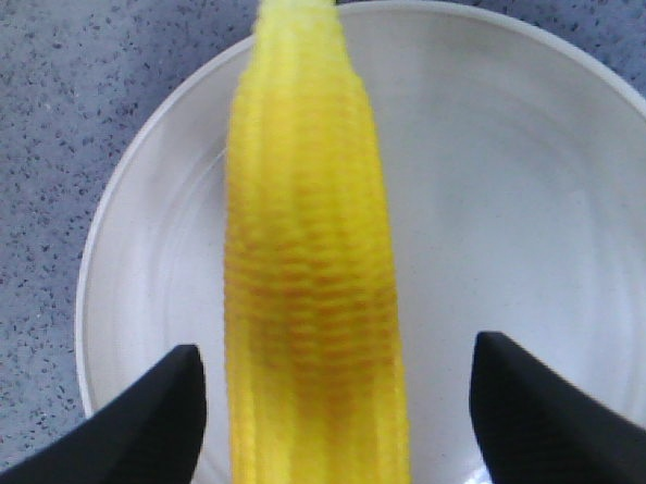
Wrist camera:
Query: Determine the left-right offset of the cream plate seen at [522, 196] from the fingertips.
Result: 60 millimeters to the right, approximately.
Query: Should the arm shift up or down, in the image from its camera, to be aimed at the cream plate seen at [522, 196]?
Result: Move the hand up.
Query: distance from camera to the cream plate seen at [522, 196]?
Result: Roughly 173 millimeters.
